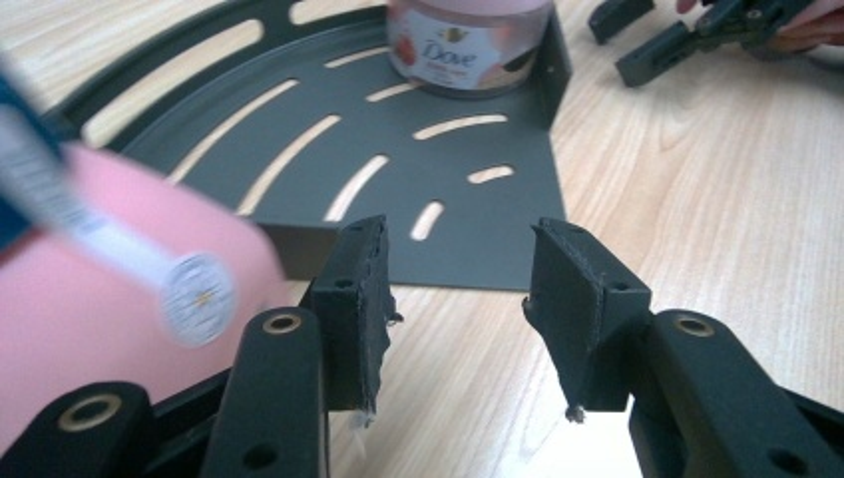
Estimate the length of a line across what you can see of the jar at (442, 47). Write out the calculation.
Real size: about 8.4 cm
Edge pixels: (391, 47), (538, 47)
Size in the image = 538 - 391 = 147 px
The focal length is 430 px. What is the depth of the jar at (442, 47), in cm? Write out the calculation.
Depth = focal length * real size / size in the image = 430 * 8.4 / 147 = 24.6 cm
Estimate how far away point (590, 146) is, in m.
0.242
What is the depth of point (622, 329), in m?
0.077
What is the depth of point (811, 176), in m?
0.242
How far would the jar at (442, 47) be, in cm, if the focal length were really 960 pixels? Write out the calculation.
Depth = focal length * real size / size in the image = 960 * 8.4 / 147 = 54.9 cm
